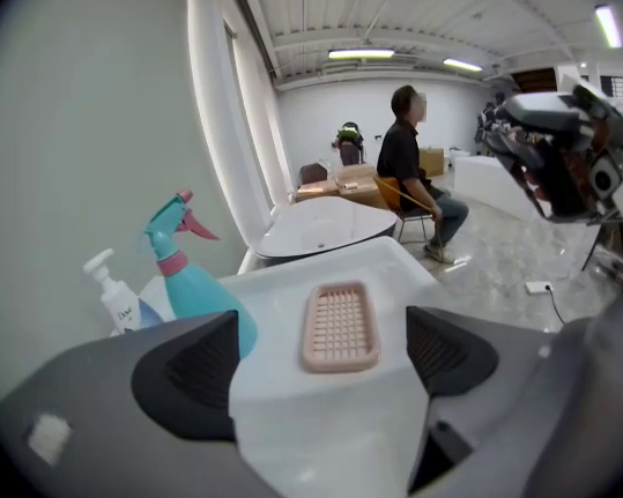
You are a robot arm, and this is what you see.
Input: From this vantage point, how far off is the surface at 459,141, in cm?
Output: The surface at 459,141 sits about 312.6cm away.
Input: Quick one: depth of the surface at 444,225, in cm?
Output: About 103.7cm.
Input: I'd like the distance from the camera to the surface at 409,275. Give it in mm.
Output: The depth is 233mm.
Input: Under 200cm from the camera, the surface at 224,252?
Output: Yes
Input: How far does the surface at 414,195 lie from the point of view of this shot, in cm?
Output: About 90.6cm.
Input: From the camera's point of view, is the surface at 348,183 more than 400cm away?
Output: No
